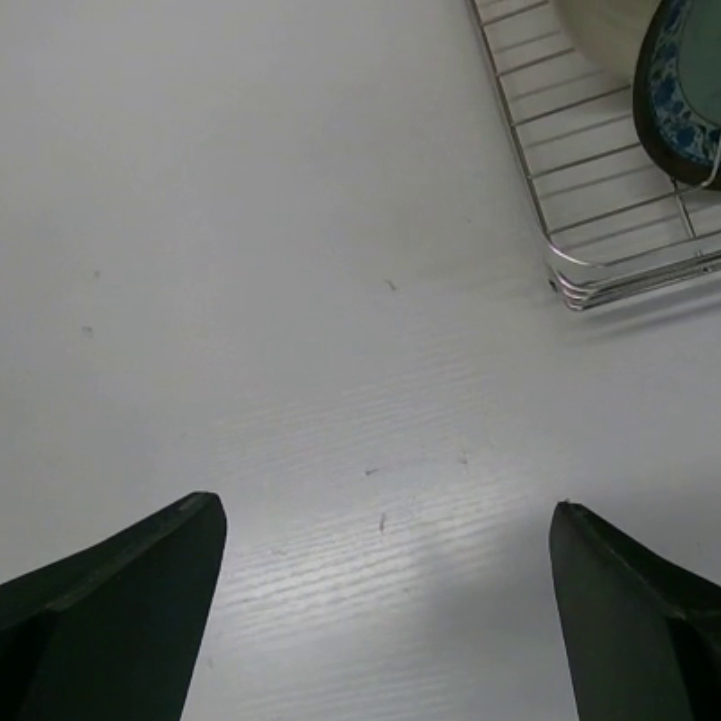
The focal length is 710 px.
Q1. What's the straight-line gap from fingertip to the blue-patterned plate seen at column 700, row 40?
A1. around 25.0 centimetres

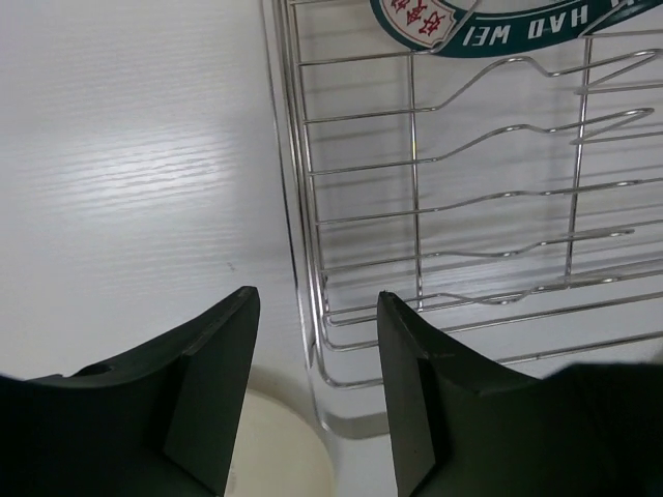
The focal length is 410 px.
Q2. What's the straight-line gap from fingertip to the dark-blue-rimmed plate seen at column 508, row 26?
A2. around 19.5 centimetres

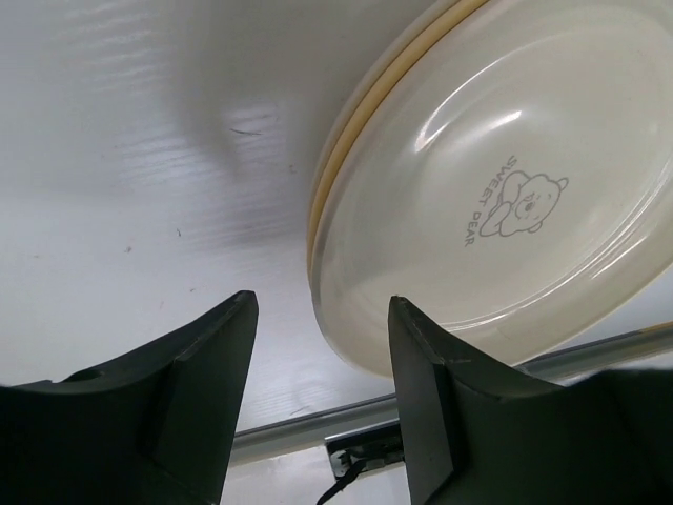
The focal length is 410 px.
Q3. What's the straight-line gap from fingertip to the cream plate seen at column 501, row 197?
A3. around 9.3 centimetres

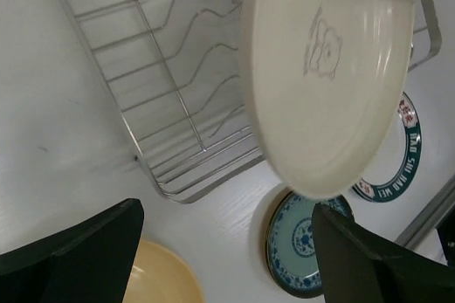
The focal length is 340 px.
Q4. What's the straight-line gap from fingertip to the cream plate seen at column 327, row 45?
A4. around 15.1 centimetres

